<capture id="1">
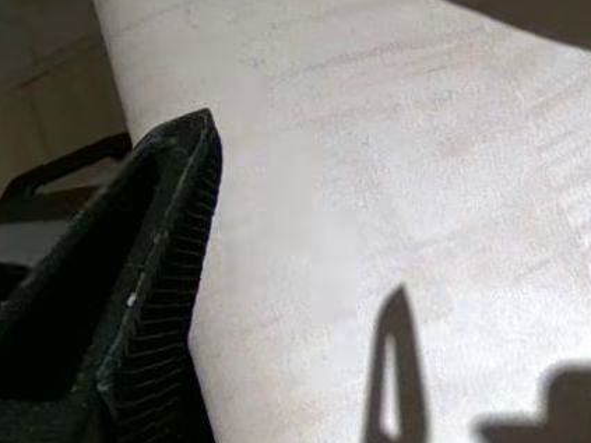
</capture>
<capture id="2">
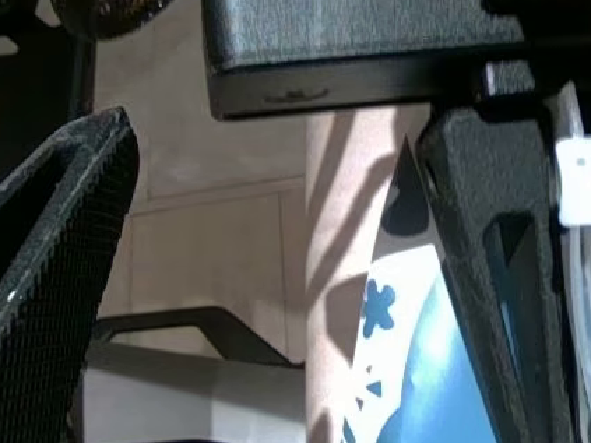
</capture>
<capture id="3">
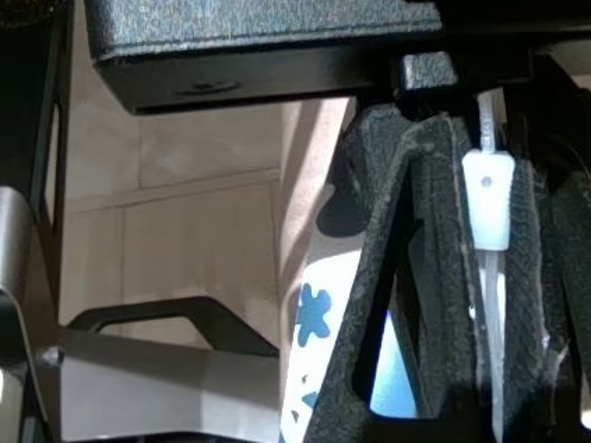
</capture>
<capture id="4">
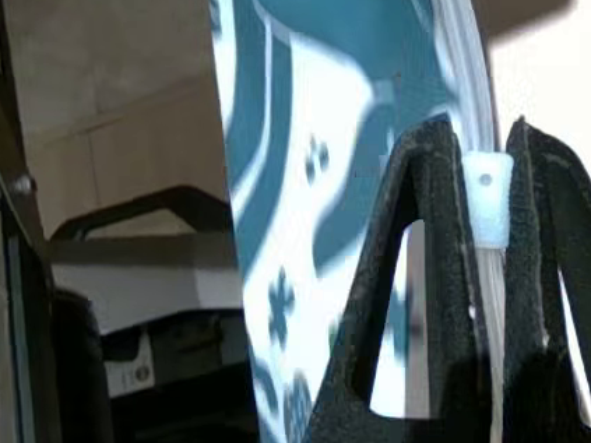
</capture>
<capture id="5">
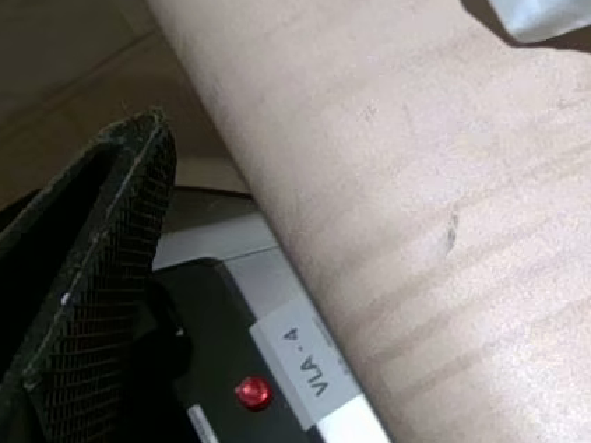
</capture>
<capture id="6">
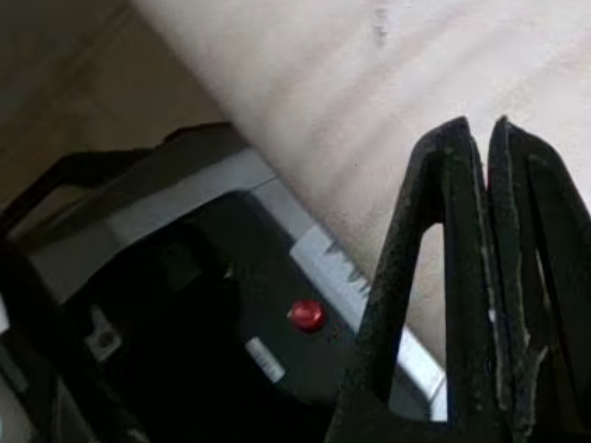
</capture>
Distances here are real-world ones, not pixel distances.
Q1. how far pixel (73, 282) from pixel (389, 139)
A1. approximately 69.1 cm

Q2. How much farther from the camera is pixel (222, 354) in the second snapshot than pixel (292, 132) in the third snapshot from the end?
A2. 73.1 cm

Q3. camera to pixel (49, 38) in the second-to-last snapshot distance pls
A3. approximately 131.2 cm

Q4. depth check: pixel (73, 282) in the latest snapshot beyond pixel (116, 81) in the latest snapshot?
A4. no

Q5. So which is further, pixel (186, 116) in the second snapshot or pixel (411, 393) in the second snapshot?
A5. pixel (186, 116) in the second snapshot

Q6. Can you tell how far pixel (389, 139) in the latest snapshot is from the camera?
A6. approximately 20.0 cm

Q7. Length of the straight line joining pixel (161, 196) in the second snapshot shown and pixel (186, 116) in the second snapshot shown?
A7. approximately 13.7 cm

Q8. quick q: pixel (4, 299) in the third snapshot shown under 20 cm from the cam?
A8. no

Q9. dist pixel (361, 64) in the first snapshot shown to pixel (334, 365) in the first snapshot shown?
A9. approximately 9.5 cm

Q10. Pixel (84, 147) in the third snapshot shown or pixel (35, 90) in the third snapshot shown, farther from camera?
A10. pixel (84, 147) in the third snapshot shown

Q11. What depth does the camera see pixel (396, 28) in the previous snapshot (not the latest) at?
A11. approximately 26.7 cm

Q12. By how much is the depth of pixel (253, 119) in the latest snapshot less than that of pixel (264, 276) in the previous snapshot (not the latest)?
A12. 59.8 cm

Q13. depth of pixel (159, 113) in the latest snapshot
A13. approximately 117.9 cm

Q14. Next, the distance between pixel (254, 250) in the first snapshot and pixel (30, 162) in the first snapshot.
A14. approximately 105.6 cm

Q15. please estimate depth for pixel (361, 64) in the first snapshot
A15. approximately 28.6 cm

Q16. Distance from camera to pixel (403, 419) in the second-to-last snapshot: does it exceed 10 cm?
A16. yes

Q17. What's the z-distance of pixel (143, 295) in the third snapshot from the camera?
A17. approximately 122.9 cm

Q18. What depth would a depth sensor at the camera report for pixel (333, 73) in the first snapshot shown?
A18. approximately 28.8 cm

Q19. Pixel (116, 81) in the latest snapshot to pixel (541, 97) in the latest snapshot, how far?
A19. approximately 107.9 cm

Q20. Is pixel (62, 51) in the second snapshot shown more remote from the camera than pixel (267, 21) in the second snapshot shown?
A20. yes

